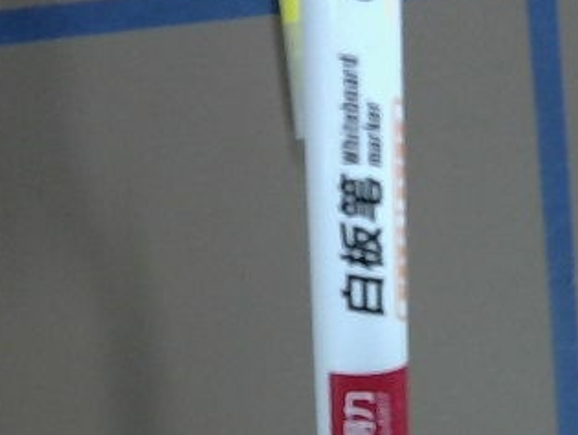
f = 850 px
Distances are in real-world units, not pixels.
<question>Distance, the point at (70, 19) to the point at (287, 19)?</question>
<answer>62 mm</answer>
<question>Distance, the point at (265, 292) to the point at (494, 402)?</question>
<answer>88 mm</answer>
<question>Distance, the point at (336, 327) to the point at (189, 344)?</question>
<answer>154 mm</answer>
